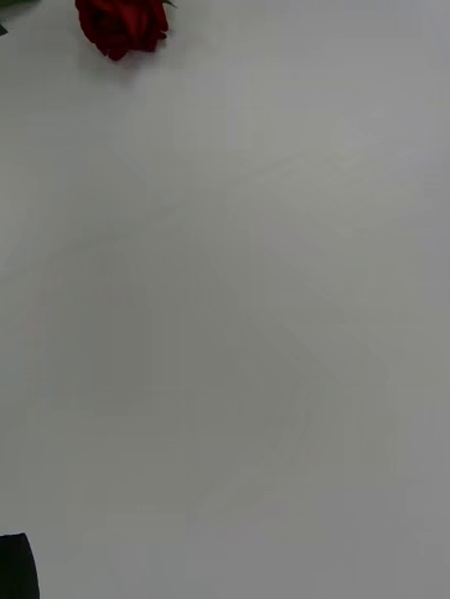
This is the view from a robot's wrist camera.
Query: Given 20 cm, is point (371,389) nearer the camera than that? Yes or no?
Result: no
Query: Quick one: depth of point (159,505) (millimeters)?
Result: about 347 mm
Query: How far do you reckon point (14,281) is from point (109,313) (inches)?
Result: about 3.9 in
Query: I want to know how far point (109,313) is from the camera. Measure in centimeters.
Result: about 40.9 cm
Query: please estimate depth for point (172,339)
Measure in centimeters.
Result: about 39.2 cm
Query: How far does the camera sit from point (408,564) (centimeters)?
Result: about 30.9 cm
